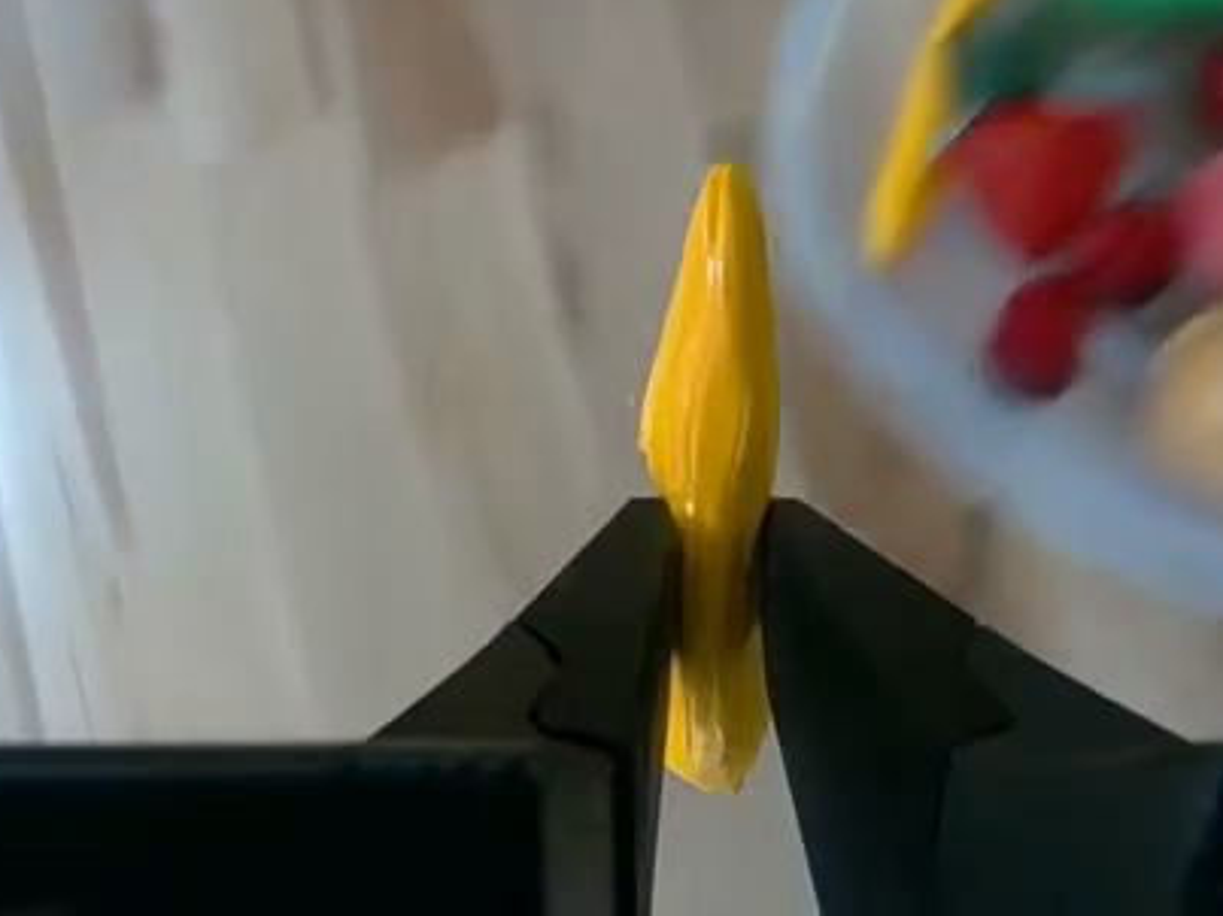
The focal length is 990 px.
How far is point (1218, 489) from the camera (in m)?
0.17
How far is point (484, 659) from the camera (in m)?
0.07
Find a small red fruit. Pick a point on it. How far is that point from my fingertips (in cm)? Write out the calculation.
Where the fingertips would meet: at (733, 551), depth ≈ 11.0 cm
Small red fruit: at (1042, 326), depth ≈ 16.3 cm
Forward = object depth - fingertip depth = 16.3 - 11.0 = 5.3 cm
Right of the fingertips ≈ 5.7 cm
Down from the fingertips ≈ -2.8 cm
Straight-line distance = √(forward² + right² + down²) = √(5.3² + 5.7² + (-2.8)²) = 8.3 cm
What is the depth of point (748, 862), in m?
0.22
